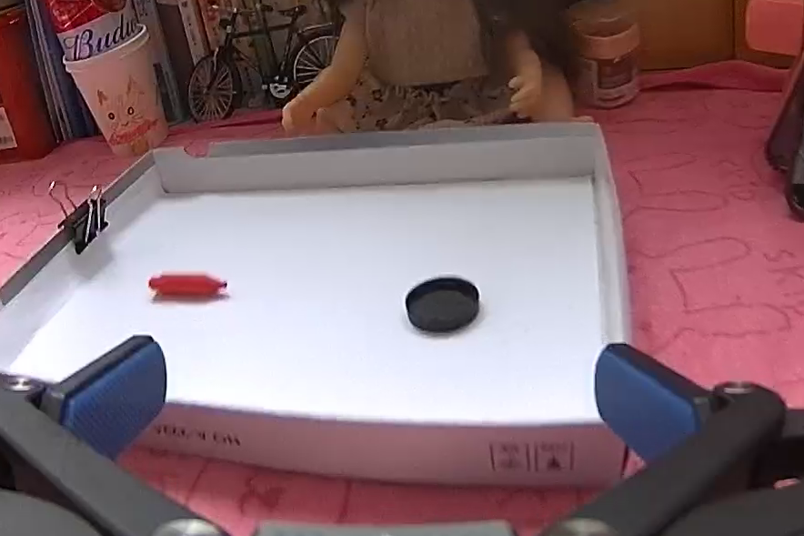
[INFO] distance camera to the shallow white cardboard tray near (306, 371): 28.4 centimetres
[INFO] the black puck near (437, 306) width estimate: 3.3 centimetres
